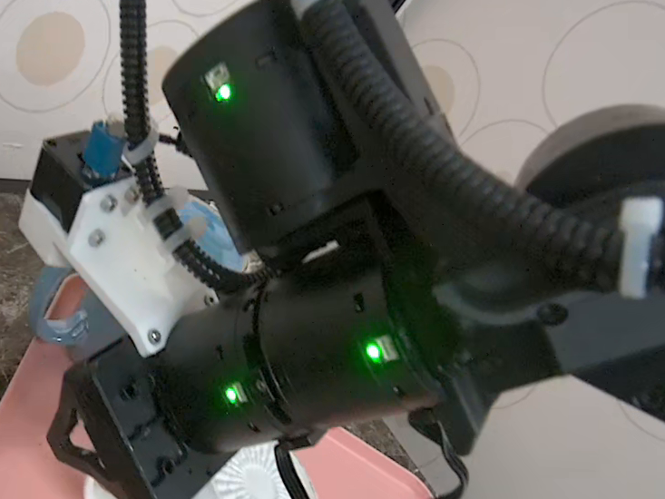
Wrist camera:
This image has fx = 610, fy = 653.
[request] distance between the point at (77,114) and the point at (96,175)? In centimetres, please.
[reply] 32.7 cm.
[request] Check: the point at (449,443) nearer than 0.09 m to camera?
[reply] No.
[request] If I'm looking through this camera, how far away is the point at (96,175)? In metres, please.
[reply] 0.239 m.
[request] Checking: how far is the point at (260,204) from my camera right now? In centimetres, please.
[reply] 18.1 cm.
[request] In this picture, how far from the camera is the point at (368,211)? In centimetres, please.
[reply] 18.3 cm.
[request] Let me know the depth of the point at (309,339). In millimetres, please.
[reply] 196 mm.
